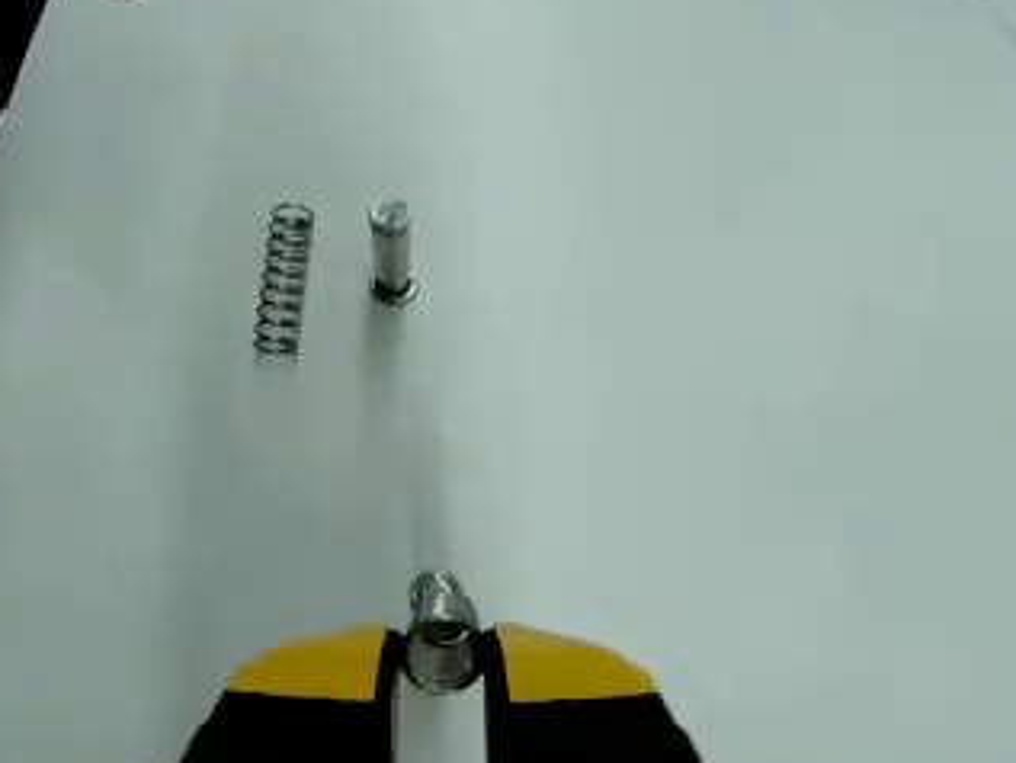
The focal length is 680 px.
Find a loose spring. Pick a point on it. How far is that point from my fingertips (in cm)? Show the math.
Where the fingertips would meet: pixel (464, 623), depth ~ 12.5 cm
Loose spring: pixel (280, 283), depth ~ 23.1 cm
Forward = object depth - fingertip depth = 23.1 - 12.5 = 10.6 cm
Right of the fingertips ~ -6.1 cm
Down from the fingertips ~ -7.2 cm
Distance = sqrt(forward**2 + right**2 + down**2) = sqrt(10.6**2 + (-6.1)**2 + (-7.2)**2) = 14.2 cm
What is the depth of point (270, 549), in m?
0.211
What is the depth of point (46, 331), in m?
0.229
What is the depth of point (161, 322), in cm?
23.2
